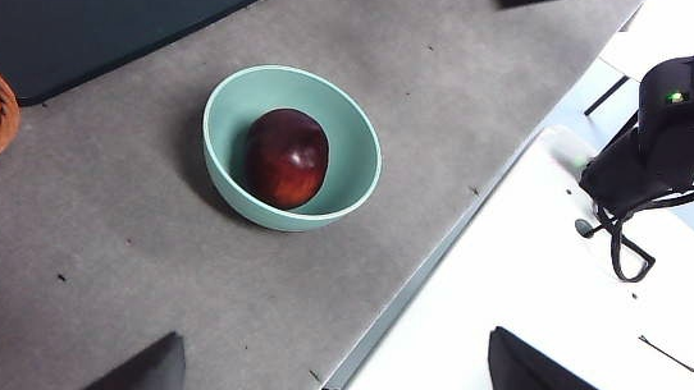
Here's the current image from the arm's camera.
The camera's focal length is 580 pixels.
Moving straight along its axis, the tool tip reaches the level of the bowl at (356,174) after 286 mm.
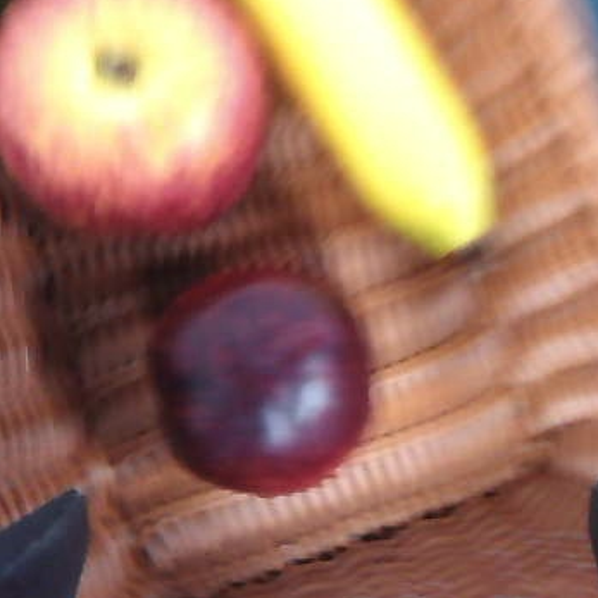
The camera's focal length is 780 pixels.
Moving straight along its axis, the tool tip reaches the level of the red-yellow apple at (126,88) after 82 mm.
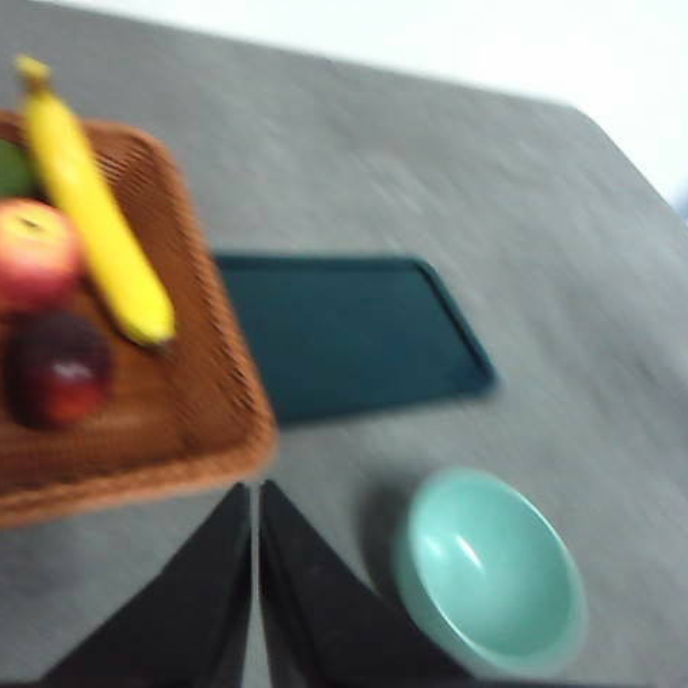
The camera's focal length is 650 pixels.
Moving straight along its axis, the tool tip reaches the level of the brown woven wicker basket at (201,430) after 253 mm.
